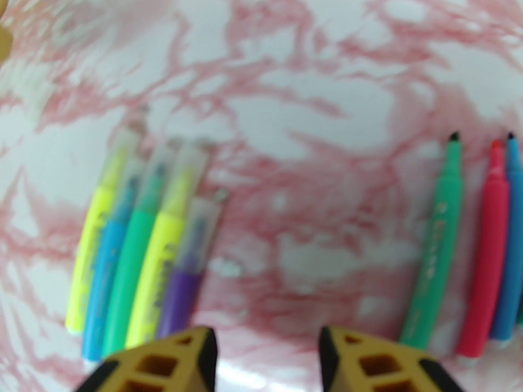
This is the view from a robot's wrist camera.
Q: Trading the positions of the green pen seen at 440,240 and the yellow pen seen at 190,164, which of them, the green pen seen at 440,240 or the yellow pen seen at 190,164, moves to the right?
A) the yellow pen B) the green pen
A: A)
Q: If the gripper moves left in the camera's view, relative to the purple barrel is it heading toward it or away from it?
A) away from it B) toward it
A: B)
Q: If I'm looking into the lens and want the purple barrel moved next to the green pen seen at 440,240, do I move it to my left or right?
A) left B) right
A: A)
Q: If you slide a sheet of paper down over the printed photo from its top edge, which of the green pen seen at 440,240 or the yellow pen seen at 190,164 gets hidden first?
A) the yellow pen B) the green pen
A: A)
